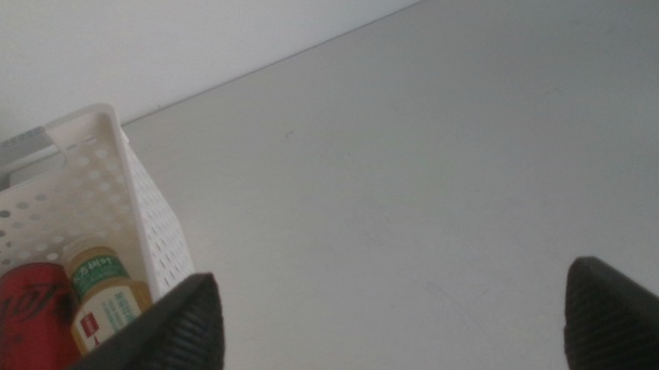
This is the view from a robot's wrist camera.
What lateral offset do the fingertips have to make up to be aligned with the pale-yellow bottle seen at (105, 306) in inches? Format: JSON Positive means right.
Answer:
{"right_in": -7.9}
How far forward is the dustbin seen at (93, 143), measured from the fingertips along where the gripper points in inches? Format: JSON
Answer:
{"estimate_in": 12.7}
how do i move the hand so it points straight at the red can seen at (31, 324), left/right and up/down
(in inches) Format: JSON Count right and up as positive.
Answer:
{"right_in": -10.2, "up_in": -7.4}
